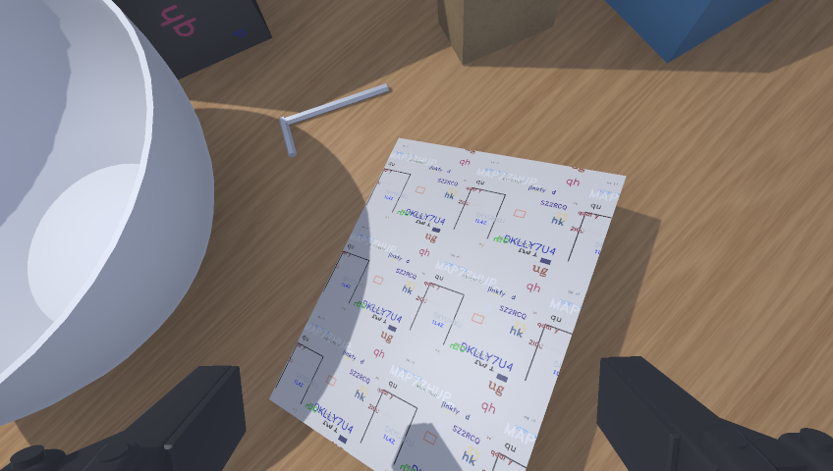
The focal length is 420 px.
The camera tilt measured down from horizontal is 72 deg.
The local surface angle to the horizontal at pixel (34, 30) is 77 deg.
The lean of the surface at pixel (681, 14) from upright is 0 deg.
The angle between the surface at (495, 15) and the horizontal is 90 deg.
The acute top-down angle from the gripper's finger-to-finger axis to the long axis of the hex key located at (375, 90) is 17 deg.
